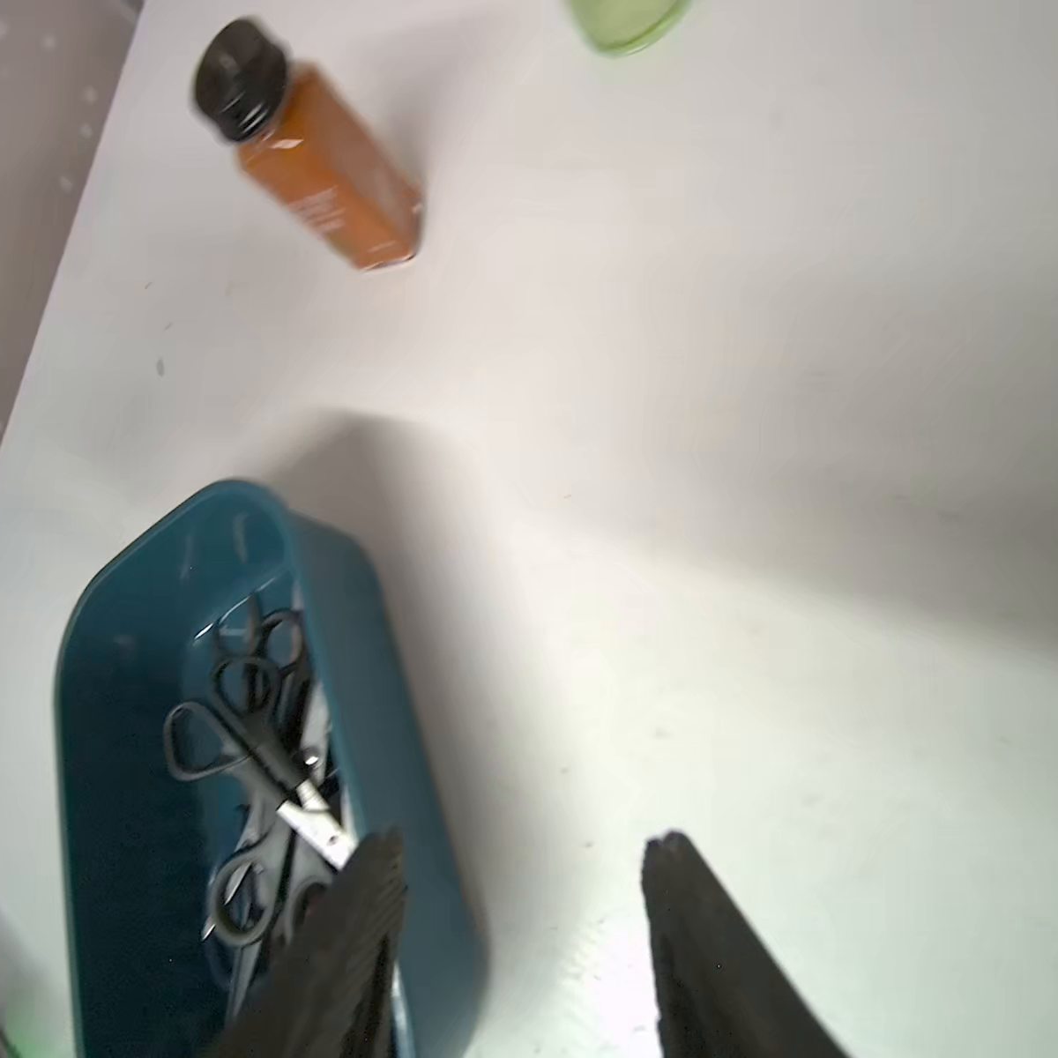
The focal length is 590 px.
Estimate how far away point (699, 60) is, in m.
0.258
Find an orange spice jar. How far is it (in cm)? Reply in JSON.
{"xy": [312, 156], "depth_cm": 25.6}
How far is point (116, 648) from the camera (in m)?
0.309
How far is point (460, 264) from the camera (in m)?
0.294
